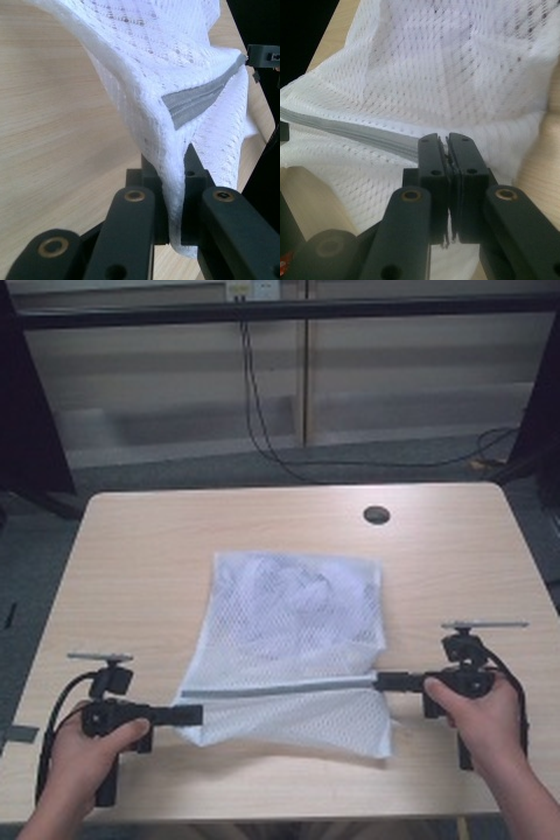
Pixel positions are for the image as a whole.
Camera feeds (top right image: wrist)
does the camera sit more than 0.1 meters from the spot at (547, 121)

yep

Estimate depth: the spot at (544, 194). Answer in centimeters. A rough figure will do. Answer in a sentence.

From the lens, the spot at (544, 194) is about 13 centimeters away.

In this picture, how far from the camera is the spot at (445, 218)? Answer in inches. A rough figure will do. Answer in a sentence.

In camera coordinates, the spot at (445, 218) has a depth of 3 inches.

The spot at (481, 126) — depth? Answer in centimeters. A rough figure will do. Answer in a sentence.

Along the camera's viewing axis, the spot at (481, 126) is 15 centimeters out.

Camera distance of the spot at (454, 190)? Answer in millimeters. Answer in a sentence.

Measured from the camera, the spot at (454, 190) is 80 millimeters away.

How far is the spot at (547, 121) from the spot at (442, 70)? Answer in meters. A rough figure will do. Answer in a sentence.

From the spot at (547, 121) to the spot at (442, 70) it is 0.07 meters.

